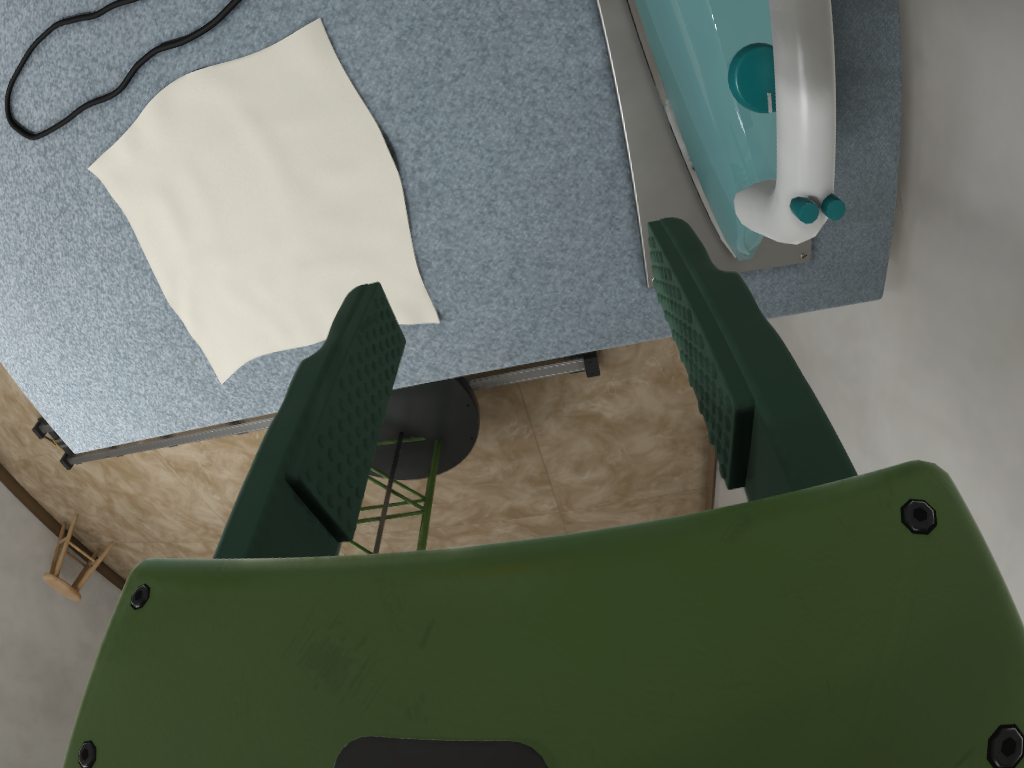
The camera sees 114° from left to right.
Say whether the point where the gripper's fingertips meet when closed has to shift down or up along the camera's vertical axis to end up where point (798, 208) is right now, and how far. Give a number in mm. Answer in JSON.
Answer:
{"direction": "up", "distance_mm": 54}

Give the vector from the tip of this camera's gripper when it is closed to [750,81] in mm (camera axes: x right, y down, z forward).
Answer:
(127, -132, 82)

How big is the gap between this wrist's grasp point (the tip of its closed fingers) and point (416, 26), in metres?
0.258

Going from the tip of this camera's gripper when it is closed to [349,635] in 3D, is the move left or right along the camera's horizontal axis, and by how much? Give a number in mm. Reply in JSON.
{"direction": "left", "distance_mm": 18}

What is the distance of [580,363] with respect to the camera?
1.461 meters

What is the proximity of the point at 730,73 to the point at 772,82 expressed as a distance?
0.025 m

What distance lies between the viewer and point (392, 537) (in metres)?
2.162

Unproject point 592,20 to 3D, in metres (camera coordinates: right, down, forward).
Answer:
(0.053, -0.239, 0.278)

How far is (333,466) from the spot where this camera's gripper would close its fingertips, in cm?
7.5

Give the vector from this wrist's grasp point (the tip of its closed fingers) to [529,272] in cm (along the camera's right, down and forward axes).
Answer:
(1.2, -5.9, 26.5)

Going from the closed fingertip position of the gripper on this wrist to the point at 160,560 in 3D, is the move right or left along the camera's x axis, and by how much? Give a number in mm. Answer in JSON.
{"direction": "left", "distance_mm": 53}

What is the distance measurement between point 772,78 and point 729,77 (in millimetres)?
25

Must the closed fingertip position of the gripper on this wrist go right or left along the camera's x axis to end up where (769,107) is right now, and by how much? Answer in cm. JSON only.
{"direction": "right", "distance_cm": 14.0}

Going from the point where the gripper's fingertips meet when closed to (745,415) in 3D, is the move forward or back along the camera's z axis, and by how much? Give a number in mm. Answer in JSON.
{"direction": "back", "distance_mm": 69}

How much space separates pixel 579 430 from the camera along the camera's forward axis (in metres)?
1.696

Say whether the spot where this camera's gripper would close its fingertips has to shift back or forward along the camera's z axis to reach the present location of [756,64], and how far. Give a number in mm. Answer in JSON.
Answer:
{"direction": "forward", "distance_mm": 75}

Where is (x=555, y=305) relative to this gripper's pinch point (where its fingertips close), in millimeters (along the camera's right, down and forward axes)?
(35, -35, 285)

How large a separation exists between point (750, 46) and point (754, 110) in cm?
3.7

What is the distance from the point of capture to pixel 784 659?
34mm

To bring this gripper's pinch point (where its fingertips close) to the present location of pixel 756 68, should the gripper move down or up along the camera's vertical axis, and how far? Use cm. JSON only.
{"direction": "up", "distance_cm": 13.9}
